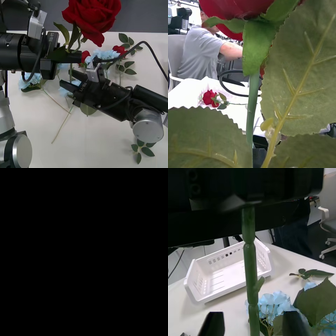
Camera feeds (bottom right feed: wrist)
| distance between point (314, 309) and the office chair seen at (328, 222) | 1644 mm |
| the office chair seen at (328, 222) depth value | 1643 mm |
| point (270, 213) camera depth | 107 mm |
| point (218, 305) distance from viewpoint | 539 mm |
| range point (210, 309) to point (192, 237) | 519 mm |
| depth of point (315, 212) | 2773 mm |
